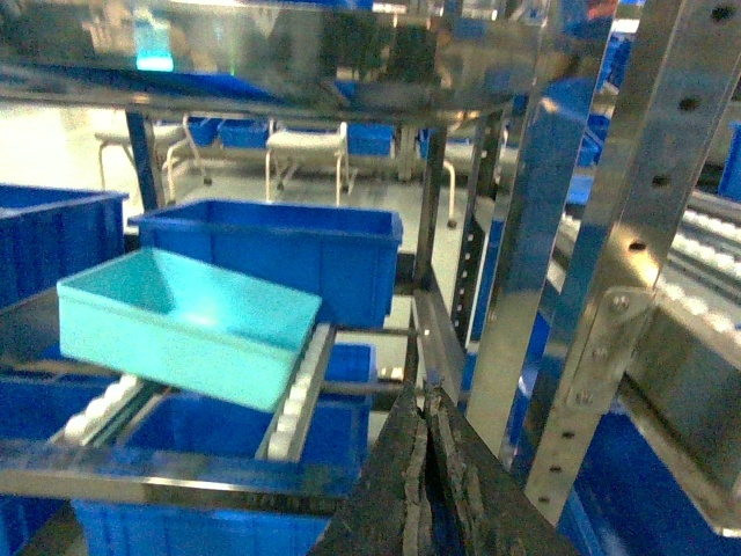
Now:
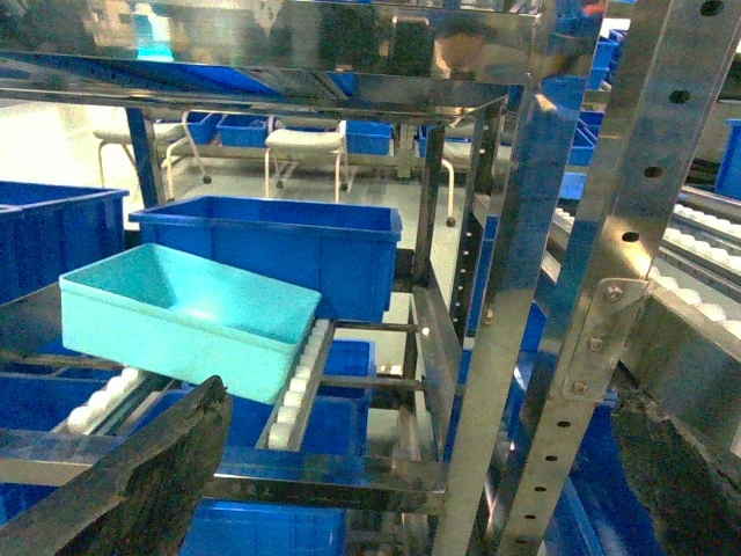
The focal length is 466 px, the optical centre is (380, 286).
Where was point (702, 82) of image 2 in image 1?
[713, 88]
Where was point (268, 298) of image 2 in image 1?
[268, 302]
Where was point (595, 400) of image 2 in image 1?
[600, 411]
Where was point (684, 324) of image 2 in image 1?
[691, 336]
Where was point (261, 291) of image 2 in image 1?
[261, 295]
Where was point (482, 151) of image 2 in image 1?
[483, 154]
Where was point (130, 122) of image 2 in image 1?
[129, 125]
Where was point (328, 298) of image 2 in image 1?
[329, 302]
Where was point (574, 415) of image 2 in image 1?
[579, 426]
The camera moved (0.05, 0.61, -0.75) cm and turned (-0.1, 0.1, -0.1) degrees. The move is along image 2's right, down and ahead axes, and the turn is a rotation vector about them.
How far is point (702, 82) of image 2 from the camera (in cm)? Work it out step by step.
In image 1: (713, 88)
Lens distortion: small
With the camera's turn undone = (713, 88) rotated by (0.1, -0.1, 0.1) degrees = (712, 88)
Disparity in x = 712 − 702 = 10 px
Pixels from centre = 712 − 380 = 332 px
Depth = (focal length × move right − pixels from centre × move ahead) ÷ disparity = (466 × 0.05 − 332 × (-0.75)) ÷ 10 = (23.3 − (-249)) ÷ 10 = 272.3 ÷ 10 = 27.2 cm
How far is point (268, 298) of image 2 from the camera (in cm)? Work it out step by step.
In image 1: (268, 302)
Lens distortion: small
With the camera's turn undone = (268, 302) rotated by (0.1, -0.1, 0.1) degrees = (267, 301)
Disparity in y = 301 − 298 = 3 px, too small to triangulate
Estimated depth ≈ 84.6 cm
